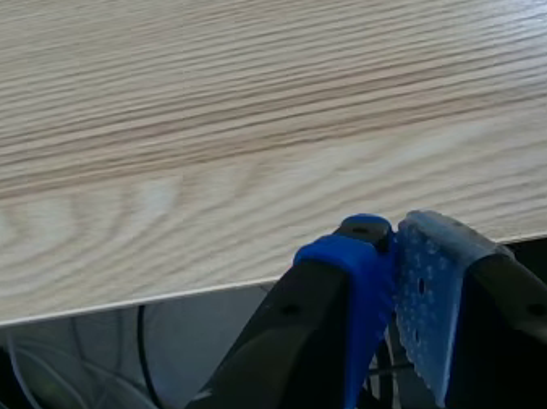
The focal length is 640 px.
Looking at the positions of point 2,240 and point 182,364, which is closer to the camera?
point 2,240

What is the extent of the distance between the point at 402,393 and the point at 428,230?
0.295 metres

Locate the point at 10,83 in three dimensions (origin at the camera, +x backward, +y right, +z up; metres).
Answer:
(-0.203, -0.079, 0.037)

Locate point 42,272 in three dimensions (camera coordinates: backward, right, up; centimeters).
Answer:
(-19.2, -6.6, -2.0)

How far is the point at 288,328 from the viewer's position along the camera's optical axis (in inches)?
3.40

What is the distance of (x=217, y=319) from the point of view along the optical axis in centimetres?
90.0

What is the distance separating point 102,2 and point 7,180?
2.39 inches

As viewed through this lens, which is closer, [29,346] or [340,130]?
[340,130]

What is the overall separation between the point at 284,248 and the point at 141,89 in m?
0.064

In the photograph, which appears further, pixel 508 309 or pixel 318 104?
pixel 318 104

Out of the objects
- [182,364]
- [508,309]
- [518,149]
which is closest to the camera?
[508,309]

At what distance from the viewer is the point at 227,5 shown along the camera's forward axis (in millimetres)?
189

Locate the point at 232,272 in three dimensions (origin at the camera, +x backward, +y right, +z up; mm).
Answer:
(-179, -11, -19)

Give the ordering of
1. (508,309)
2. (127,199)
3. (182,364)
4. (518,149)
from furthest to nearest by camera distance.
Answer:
1. (182,364)
2. (127,199)
3. (518,149)
4. (508,309)

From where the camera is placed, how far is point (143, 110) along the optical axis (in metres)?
0.191

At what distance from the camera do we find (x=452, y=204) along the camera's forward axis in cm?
16.7

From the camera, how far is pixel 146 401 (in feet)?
2.987

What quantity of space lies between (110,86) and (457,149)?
0.103m

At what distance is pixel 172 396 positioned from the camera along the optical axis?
0.903 m

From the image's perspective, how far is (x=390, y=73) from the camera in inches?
6.91

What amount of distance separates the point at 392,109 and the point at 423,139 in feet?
0.040

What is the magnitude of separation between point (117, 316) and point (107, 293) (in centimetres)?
77.9

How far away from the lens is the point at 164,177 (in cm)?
18.7
